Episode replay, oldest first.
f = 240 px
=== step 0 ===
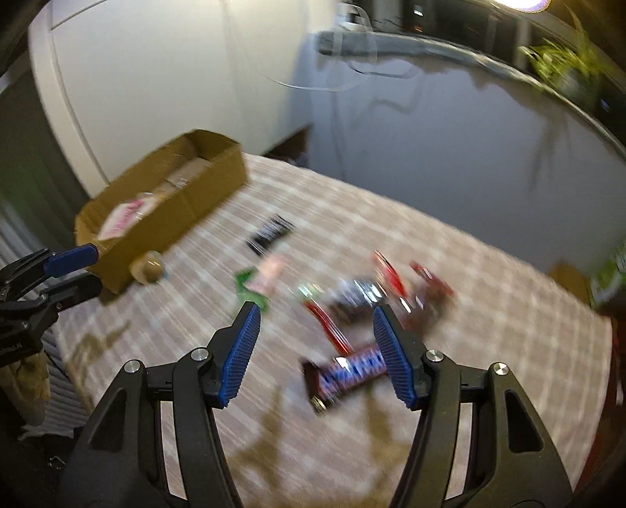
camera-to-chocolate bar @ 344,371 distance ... 16 centimeters
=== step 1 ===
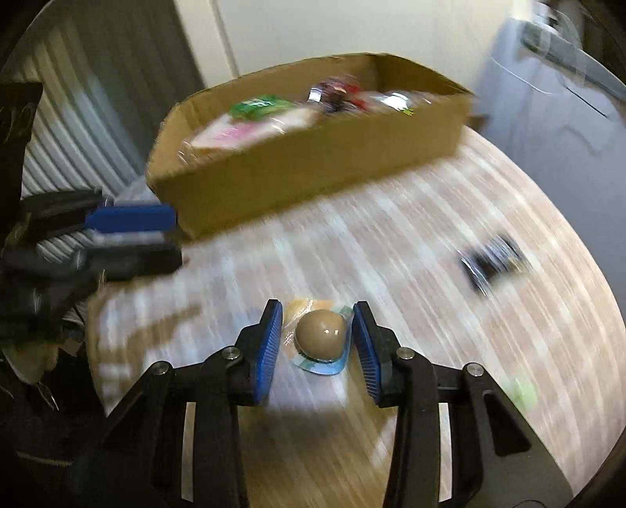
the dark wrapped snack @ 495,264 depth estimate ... 12 centimeters
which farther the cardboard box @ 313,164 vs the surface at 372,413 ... the cardboard box @ 313,164
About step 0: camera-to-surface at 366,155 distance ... 72 centimeters
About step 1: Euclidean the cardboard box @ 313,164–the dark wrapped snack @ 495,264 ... 13 centimeters
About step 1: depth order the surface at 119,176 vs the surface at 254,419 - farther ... the surface at 119,176
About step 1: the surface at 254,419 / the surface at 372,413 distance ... 6 centimeters
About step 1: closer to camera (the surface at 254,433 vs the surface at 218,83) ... the surface at 254,433
